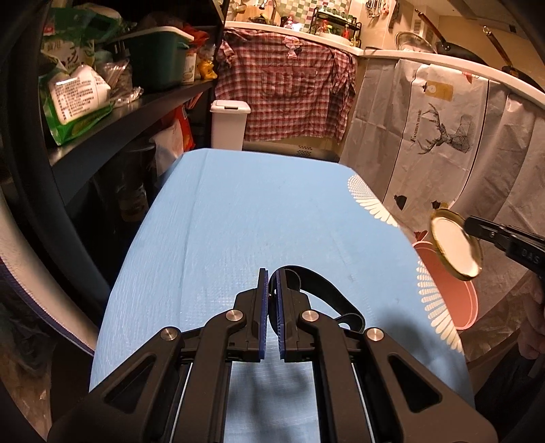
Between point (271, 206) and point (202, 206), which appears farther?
point (271, 206)

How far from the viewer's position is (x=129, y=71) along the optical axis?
24.8cm

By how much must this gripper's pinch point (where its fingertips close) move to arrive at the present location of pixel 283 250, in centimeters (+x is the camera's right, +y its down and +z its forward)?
(1.5, 0.5, 15.3)

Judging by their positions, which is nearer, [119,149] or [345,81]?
[119,149]

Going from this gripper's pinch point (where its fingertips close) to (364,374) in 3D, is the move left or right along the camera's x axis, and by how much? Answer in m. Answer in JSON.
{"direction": "right", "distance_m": 0.033}

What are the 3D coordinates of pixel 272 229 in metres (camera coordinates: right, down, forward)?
(-0.001, 0.011, 0.312)

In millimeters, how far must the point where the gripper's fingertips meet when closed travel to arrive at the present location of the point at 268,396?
122

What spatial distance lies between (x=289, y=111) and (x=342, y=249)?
3.443ft

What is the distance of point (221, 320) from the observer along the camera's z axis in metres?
0.07

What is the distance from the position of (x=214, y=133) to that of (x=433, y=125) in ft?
3.06

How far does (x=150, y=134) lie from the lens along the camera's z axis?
46.0 centimetres

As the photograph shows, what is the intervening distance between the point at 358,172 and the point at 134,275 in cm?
106.7

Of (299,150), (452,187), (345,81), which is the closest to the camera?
(452,187)

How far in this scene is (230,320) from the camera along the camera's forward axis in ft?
0.24

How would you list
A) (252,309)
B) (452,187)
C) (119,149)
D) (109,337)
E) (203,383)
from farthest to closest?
(452,187) > (119,149) > (109,337) > (252,309) > (203,383)

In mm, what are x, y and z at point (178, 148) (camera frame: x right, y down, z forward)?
(-323, -252, 634)

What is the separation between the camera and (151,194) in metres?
0.52

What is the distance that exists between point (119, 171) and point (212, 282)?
406mm

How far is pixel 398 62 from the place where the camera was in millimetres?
598

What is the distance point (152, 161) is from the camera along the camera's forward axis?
0.49 meters

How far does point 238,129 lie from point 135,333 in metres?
0.98

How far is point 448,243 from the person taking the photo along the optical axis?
0.462 feet

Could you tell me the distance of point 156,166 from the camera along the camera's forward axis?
0.52 m

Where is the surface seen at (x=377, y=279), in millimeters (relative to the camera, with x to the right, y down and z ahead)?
(151, 83, 269)

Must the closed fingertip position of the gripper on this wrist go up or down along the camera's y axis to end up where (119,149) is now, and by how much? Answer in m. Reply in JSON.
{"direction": "up", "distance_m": 0.125}

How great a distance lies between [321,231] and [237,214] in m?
0.14

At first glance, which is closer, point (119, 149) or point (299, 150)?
point (119, 149)
